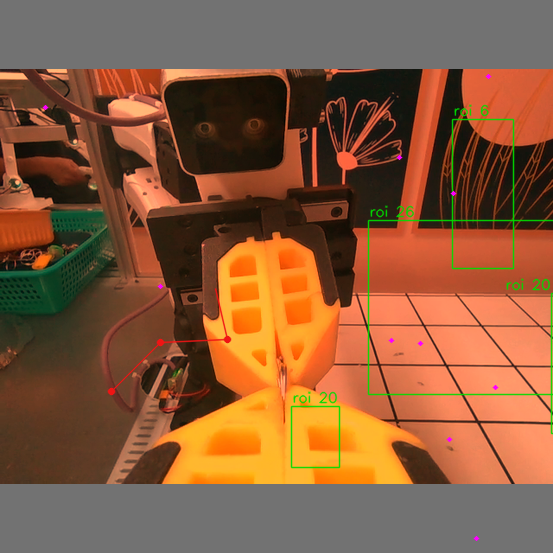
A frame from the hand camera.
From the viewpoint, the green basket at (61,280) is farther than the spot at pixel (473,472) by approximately 26.1cm.
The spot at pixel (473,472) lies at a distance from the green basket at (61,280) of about 69.4cm.
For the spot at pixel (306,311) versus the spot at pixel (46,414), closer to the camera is the spot at pixel (306,311).
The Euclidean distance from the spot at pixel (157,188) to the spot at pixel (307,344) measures 39.8cm.
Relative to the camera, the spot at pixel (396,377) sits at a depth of 48.6cm.
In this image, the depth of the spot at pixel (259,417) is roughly 7.3cm.
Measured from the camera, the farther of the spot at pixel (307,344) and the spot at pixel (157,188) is the spot at pixel (157,188).
